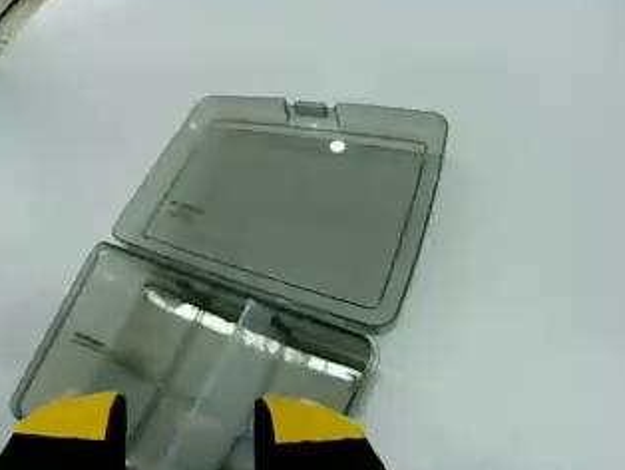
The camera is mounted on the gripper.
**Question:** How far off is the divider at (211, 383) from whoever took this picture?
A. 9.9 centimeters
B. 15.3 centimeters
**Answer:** B. 15.3 centimeters

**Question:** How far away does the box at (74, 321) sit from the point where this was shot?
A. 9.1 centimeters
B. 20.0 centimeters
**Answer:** B. 20.0 centimeters

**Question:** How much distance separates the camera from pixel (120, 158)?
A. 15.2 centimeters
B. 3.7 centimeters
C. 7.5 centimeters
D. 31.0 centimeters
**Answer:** D. 31.0 centimeters

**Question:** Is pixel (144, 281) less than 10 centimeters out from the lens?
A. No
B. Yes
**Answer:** A. No

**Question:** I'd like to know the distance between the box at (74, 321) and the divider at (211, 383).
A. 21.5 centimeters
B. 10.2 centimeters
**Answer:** B. 10.2 centimeters

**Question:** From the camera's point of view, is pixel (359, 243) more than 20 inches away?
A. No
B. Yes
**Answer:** A. No

